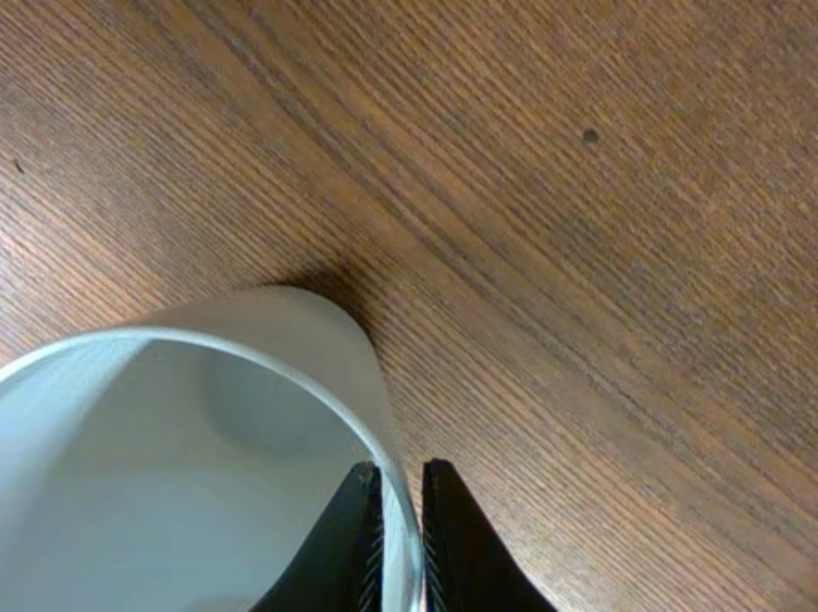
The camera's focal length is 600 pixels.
1. Is the round white cup at (138, 464) left or right of the gripper, and by how much? (in cm) Use signs: + is right.
-5.8
2. Ignoring left-right and up-down, how far ahead of the fingers along the tool axis is the round white cup at (138, 464)? (in cm)
2.9
